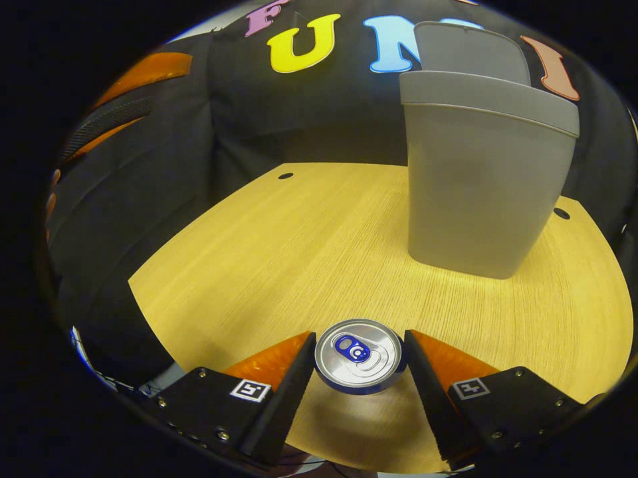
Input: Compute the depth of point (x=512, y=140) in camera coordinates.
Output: around 114 millimeters
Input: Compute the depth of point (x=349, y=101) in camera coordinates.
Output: around 505 millimeters
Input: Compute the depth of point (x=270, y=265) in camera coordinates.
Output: around 354 millimeters
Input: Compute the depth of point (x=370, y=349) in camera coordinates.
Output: around 117 millimeters
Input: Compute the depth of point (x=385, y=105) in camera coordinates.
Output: around 463 millimeters
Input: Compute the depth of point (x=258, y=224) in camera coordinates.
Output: around 466 millimeters
